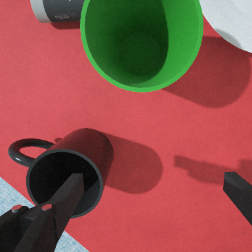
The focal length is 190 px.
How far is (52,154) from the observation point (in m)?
0.23

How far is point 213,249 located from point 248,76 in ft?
0.84

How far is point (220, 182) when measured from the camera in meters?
0.26

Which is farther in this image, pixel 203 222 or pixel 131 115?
pixel 203 222

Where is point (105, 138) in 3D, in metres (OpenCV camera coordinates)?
(-0.026, 0.016, 0.249)

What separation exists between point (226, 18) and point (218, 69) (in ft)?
0.18

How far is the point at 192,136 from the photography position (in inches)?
9.87

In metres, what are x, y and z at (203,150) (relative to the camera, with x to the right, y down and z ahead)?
(0.104, 0.033, 0.254)

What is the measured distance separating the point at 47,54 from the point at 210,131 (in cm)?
22.6

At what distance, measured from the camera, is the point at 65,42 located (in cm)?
23.6

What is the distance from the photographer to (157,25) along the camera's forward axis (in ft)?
0.63

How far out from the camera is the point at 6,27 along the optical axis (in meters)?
0.24

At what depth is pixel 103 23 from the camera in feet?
0.51

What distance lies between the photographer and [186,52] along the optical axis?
0.459 feet

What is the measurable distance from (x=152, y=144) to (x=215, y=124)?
8.8cm

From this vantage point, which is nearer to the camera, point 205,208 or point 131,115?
point 131,115

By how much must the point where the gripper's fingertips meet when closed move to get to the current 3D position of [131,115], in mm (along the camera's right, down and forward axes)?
(-13, -55, 109)

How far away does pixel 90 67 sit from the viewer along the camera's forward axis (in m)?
0.24

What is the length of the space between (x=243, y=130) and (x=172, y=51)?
150 mm

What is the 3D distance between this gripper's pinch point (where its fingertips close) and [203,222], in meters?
0.19

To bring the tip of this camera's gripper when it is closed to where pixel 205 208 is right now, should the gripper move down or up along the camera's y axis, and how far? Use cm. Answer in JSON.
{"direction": "down", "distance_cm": 7.8}

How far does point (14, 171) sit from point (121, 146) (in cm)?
15.2

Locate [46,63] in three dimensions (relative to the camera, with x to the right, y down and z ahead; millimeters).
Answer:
(-97, -76, 243)
